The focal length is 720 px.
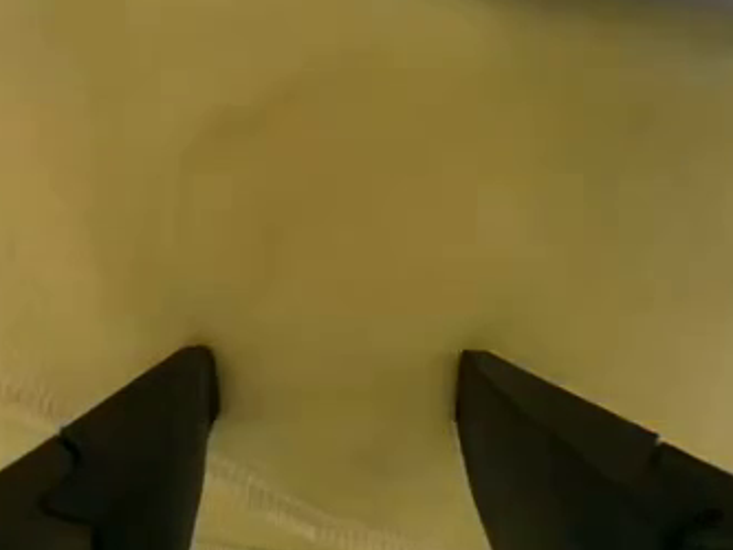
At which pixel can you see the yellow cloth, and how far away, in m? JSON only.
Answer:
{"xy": [289, 188], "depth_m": 0.094}

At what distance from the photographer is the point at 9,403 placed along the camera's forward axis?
0.092m

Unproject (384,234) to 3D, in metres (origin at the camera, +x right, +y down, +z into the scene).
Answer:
(0.002, -0.006, 0.098)

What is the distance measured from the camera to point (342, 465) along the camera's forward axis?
10.7 cm

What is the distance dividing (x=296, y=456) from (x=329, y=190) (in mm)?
40

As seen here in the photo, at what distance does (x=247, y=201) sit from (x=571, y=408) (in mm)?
47

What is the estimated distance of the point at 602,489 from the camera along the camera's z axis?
0.072 m

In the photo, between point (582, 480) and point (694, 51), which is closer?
point (582, 480)

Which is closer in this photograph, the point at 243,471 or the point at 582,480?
the point at 582,480

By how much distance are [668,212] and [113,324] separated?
0.077m

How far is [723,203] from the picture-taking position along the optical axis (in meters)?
0.103

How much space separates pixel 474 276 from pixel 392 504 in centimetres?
3.6

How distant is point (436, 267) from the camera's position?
10.0 cm

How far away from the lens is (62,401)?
0.310 feet

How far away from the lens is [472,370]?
101 mm

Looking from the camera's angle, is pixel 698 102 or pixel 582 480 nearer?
pixel 582 480

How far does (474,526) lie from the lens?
0.110 m

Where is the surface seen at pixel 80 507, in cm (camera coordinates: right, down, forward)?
(-2.4, 2.0, 5.9)
